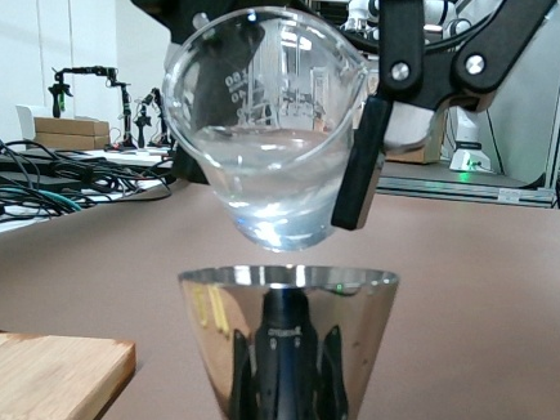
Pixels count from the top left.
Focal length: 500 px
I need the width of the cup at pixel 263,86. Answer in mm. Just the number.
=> 77
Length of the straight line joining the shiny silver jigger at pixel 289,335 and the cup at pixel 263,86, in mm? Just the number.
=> 122
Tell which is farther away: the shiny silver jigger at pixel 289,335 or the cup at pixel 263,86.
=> cup
